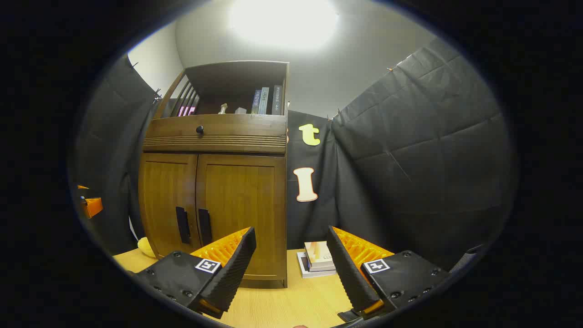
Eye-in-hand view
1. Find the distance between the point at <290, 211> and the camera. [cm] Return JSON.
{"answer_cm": 115.8}
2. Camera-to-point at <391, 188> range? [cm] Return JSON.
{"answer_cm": 69.2}
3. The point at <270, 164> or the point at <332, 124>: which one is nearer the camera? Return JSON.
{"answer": "point at <270, 164>"}
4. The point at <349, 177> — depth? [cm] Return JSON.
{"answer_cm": 111.1}
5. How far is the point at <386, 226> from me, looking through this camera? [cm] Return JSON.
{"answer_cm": 69.0}
